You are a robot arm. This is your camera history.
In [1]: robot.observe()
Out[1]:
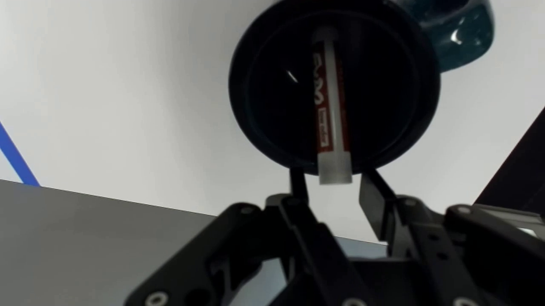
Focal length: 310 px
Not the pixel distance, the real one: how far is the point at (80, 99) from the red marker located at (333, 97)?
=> about 9.8 inches
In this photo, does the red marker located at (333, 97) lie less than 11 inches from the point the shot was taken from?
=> yep
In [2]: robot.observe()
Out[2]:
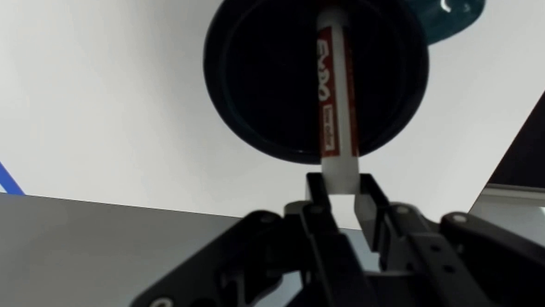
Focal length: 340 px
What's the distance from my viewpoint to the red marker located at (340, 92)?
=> about 6.3 inches
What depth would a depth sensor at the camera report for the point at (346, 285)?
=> about 3.2 inches
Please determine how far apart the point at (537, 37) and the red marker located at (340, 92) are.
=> about 6.0 inches
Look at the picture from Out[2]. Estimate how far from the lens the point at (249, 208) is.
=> about 14.7 inches
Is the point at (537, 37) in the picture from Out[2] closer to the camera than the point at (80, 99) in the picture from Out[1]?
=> yep
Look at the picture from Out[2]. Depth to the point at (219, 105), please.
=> about 6.8 inches
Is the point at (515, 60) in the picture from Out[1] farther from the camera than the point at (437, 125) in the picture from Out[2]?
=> nope
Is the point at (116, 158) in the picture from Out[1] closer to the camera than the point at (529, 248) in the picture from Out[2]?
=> nope
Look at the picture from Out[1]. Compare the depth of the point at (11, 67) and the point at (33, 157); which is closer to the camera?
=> the point at (11, 67)
